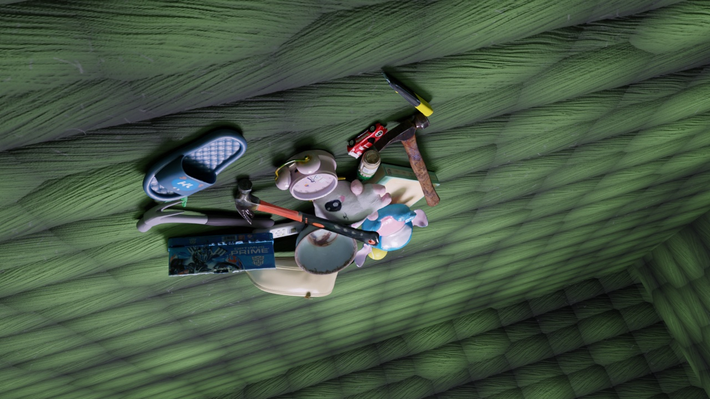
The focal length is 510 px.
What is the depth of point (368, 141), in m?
1.038
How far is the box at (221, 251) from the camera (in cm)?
121.5
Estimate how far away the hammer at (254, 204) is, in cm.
112.9
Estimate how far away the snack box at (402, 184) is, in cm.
126.4
